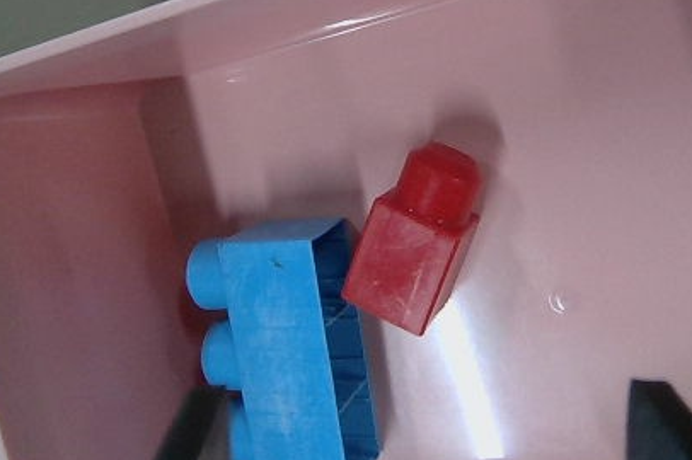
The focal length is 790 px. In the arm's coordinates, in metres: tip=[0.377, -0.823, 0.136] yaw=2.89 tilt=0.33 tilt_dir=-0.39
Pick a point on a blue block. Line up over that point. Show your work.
Blue block: pixel (285, 348)
Going straight down, the gripper lands at: (521, 259)
Gap right in the image ~ -0.081 m
Gap up in the image ~ -0.030 m
Image right, in the arm's axes = (cos(yaw), sin(yaw)) = (cos(2.89), sin(2.89)) = (-0.969, 0.249)
Image up, in the arm's axes = (-sin(yaw), cos(yaw)) = (-0.249, -0.969)
Move = gap right * image right + gap up * image up = -0.081 * (-0.969, 0.249) + (-0.030) * (-0.249, -0.969) = (0.086, 0.009) m
Goal = tip + move = (0.377, -0.823) + (0.086, 0.009) = (0.463, -0.814) m
Length of the move = sqrt(0.086**2 + 0.009**2) = 0.086 m
Already lined up (within 0.02 m)? 0.086 >= 0.02, so no
